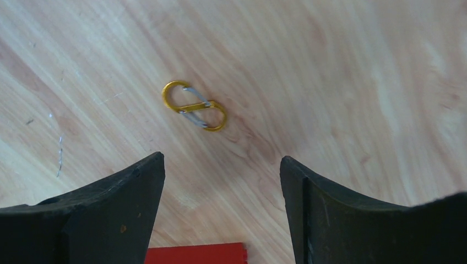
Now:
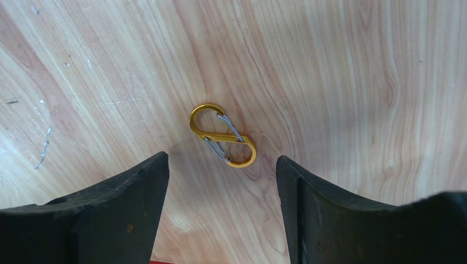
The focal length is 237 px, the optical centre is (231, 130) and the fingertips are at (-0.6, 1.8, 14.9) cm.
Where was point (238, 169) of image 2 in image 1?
[216, 133]
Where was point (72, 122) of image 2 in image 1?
[76, 127]
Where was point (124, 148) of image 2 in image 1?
[121, 139]
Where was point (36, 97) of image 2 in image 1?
[46, 113]
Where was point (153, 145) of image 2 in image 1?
[142, 130]
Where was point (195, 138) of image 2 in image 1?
[173, 114]
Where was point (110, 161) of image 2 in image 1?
[113, 155]
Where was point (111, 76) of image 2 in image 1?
[96, 80]
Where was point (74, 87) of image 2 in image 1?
[71, 97]
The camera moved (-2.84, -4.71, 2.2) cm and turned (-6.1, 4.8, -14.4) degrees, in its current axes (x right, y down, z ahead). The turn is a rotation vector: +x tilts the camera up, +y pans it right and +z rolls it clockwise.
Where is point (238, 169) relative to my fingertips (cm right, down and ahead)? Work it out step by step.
Match in image 1: (216, 133)
Lens distortion: small
Without the rotation = (216, 133) rotated by (6.1, -4.8, 14.4) degrees = (199, 101)
Parallax in y = 101 - 169 = -68 px
Pixels from centre = 101 - 130 = -29 px
Depth = (focal length × move down - pixels from centre × move ahead) / parallax = (237 × (-4.71) - (-29) × 2.2) / (-68) = (-1116.27 - (-63.8)) / (-68) = -1052.47 / (-68) = 15.5 cm
Right of the camera = (x - centre x) × depth / focal length = (238 - 231) × 15.5 / 237 = 0.5 cm
Down from the camera = (y - centre y) × depth / focal length = (169 - 130) × 15.5 / 237 = 2.6 cm
From the fingertips = (right, down, depth) - fingertips = (0.5, 2.6, 15.5) - (-0.6, 1.8, 14.9) = (1.1, 0.8, 0.6) cm
Between the fingers? maybe
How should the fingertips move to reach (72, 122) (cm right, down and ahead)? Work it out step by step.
Match in image 1: (76, 127)
Lens distortion: small
Without the rotation = (76, 127) rotated by (6.1, -4.8, 14.4) degrees = (53, 57)
Parallax in y = 57 - 122 = -65 px
Pixels from centre = 57 - 130 = -73 px
Depth = (focal length × move down - pixels from centre × move ahead) / parallax = (237 × (-4.71) - (-73) × 2.2) / (-65) = (-1116.27 - (-160.6)) / (-65) = -955.67 / (-65) = 14.7 cm
Right of the camera = (x - centre x) × depth / focal length = (72 - 231) × 14.7 / 237 = -9.9 cm
Down from the camera = (y - centre y) × depth / focal length = (122 - 130) × 14.7 / 237 = -0.5 cm
From the fingertips = (right, down, depth) - fingertips = (-9.9, -0.5, 14.7) - (-0.6, 1.8, 14.9) = (-9.3, -2.3, -0.2) cm
Between the fingers? no
